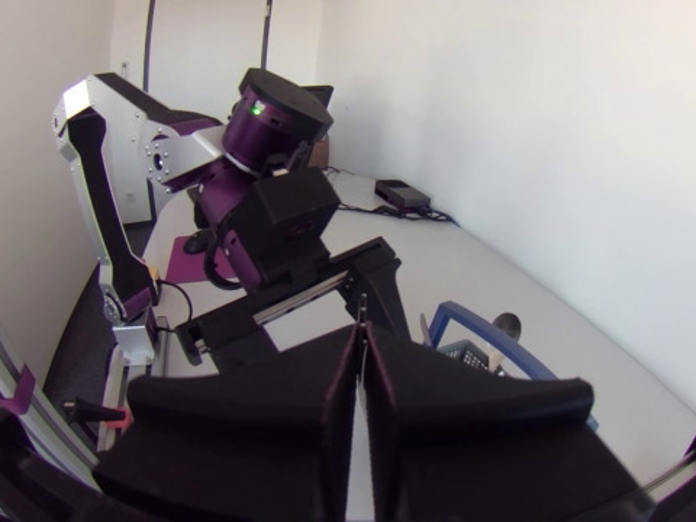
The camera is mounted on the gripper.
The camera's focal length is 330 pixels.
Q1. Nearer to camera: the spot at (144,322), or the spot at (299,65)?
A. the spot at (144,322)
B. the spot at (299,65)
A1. A.

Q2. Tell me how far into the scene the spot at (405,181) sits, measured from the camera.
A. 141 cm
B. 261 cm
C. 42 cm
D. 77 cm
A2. A.

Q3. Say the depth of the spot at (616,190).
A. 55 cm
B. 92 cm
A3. A.

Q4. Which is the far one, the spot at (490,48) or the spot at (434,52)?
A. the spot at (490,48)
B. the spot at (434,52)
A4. B.

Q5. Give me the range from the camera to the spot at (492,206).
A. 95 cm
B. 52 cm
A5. A.

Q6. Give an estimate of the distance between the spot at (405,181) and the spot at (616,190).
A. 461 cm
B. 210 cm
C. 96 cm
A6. C.

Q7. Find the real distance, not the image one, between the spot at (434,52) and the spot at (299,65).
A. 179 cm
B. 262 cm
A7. A.

